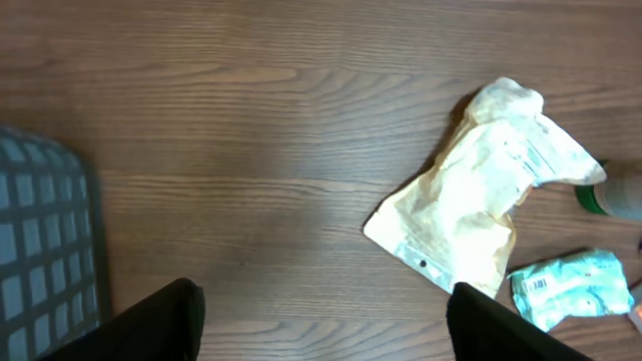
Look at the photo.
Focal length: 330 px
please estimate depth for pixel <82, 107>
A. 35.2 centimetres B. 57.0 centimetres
A. 35.2 centimetres
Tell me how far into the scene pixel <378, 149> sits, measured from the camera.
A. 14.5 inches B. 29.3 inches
A. 14.5 inches
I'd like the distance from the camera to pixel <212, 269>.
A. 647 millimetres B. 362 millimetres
B. 362 millimetres
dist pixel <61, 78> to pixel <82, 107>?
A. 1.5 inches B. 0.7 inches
A. 1.5 inches
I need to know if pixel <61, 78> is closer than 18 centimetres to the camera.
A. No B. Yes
A. No
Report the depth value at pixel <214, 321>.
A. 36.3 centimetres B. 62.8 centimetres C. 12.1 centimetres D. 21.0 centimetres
A. 36.3 centimetres
